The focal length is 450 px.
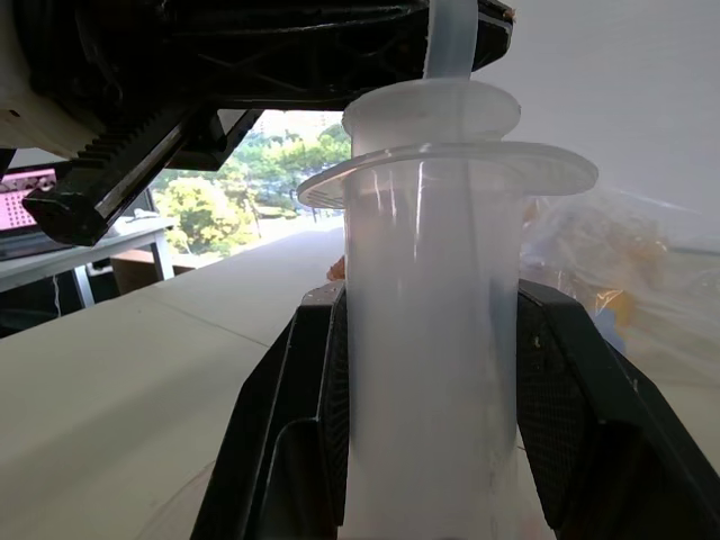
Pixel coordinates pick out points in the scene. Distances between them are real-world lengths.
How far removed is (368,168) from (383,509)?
0.062 metres

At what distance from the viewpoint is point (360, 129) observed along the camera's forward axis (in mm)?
85

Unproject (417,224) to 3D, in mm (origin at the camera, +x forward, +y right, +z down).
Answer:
(77, 11, -8)

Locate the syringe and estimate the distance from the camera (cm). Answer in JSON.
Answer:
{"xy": [433, 339], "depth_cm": 7.7}

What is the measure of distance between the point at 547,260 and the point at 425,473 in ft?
1.055

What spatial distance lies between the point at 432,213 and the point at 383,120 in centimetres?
2.0

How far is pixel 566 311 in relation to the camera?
0.244 feet

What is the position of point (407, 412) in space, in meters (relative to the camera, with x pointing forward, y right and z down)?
(0.079, 0.009, 0.025)

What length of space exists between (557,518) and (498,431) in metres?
0.017

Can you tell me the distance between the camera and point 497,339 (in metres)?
0.079

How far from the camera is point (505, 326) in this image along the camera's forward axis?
8.0 cm

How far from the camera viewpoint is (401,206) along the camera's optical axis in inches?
3.07

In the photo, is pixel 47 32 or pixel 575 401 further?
pixel 47 32

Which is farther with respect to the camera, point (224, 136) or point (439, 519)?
point (224, 136)

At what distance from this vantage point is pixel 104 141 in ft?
0.324

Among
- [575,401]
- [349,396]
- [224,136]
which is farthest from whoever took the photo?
[224,136]

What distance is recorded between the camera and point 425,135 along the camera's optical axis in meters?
0.080

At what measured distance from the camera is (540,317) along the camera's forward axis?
0.075m
